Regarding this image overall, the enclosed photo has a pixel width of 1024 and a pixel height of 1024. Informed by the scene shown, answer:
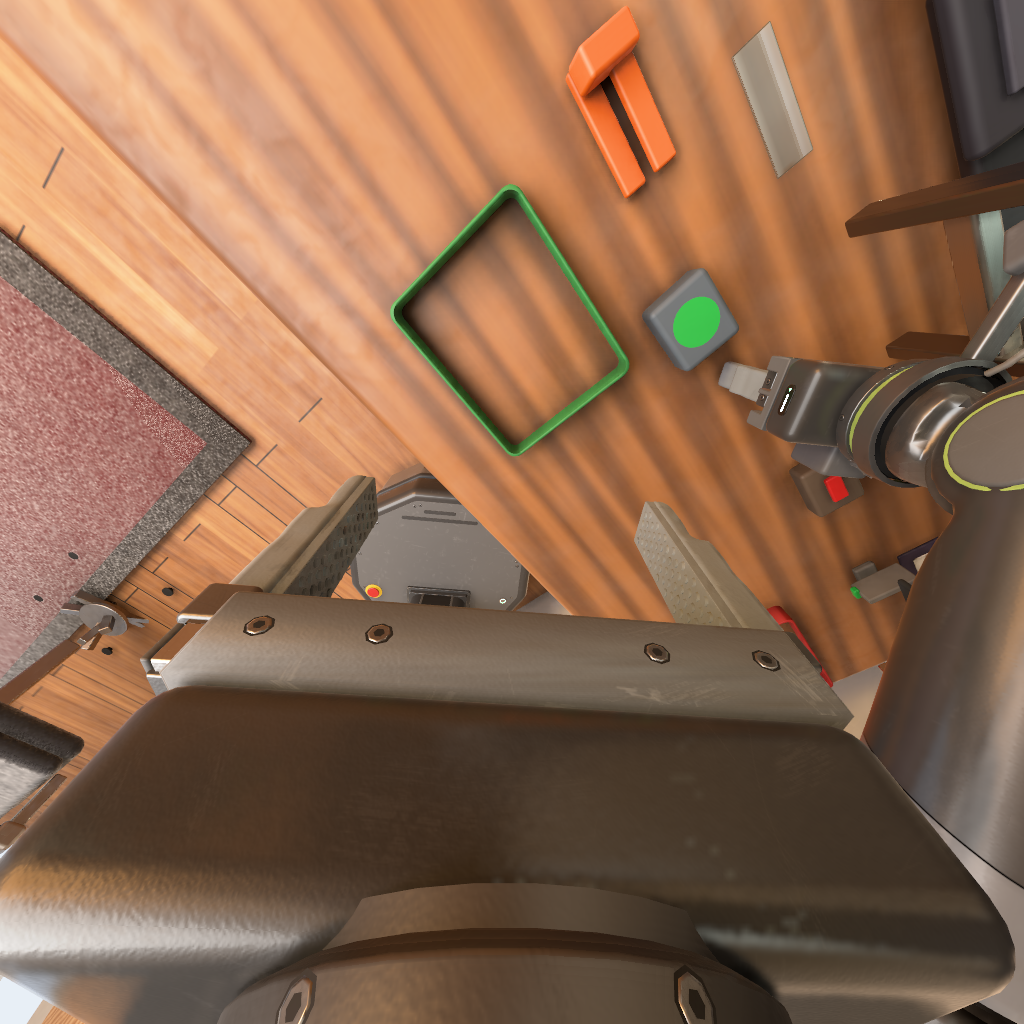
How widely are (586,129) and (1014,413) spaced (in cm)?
29.6

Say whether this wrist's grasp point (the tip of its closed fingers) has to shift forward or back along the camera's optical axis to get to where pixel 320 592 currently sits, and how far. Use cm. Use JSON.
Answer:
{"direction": "back", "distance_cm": 5.0}

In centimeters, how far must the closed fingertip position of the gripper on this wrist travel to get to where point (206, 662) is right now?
11.6

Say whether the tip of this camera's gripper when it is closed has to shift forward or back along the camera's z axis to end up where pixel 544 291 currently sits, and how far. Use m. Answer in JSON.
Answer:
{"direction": "forward", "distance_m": 0.154}

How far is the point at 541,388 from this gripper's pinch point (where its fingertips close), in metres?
0.223

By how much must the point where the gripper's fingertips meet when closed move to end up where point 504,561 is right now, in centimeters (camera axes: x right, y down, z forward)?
(-2.0, 13.7, 90.2)

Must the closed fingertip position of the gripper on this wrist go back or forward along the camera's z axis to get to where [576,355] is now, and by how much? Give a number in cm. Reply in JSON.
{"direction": "forward", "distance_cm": 17.7}

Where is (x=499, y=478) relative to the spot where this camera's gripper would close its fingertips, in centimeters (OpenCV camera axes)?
(-1.2, -3.4, 23.4)

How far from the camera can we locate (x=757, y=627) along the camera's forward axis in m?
0.098

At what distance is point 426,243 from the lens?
11.90 inches

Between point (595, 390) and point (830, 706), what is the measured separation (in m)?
0.308

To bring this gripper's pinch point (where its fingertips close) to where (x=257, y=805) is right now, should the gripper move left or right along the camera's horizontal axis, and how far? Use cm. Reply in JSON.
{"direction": "left", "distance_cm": 2.8}

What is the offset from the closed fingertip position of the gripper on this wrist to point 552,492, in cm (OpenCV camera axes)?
(4.3, -2.0, 24.2)

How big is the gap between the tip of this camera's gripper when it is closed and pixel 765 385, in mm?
234

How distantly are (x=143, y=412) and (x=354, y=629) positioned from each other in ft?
4.922

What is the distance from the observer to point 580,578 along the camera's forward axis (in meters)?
0.460

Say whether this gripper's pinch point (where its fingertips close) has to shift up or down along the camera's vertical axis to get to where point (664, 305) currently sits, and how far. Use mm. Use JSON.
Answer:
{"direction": "up", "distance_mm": 158}

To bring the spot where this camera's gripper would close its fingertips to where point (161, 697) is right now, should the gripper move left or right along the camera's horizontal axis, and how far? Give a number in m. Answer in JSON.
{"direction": "left", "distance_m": 0.049}

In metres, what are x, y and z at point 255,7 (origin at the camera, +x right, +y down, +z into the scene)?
(-0.162, -0.318, 0.244)

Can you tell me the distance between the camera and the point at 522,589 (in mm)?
1116
